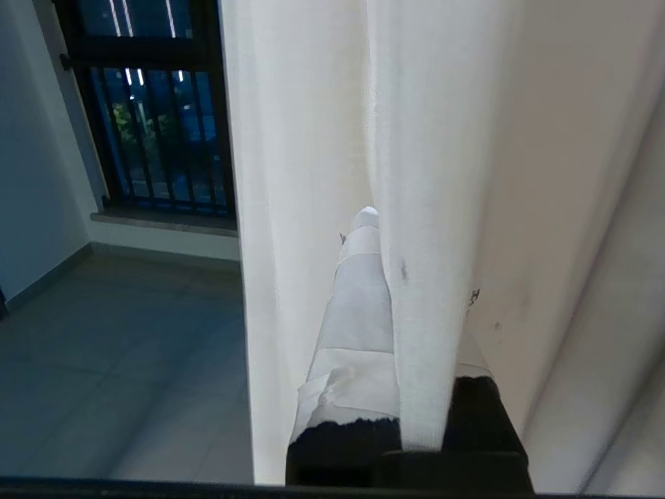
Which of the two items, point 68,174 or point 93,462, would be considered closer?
point 93,462

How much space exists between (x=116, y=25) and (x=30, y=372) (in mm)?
1527

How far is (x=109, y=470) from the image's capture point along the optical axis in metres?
1.46

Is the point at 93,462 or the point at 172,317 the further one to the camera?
the point at 172,317

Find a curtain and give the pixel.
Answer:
(431,173)

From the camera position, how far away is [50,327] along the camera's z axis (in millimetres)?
2057

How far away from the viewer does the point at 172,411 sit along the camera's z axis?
166.0 cm

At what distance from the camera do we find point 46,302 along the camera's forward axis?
2207 millimetres

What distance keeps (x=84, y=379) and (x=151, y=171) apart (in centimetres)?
109.4

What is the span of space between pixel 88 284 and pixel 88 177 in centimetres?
56.2

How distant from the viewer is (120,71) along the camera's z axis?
2104 millimetres

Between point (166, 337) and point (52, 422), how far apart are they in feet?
1.67

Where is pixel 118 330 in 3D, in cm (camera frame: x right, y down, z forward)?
(-95.7, 36.6, 202.4)

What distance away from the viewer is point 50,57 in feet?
6.82

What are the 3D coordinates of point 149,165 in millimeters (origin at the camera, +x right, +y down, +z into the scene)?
(-953, -438, 2361)

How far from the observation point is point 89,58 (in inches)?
82.96

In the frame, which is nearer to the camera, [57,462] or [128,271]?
[57,462]

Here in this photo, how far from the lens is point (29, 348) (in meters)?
1.95
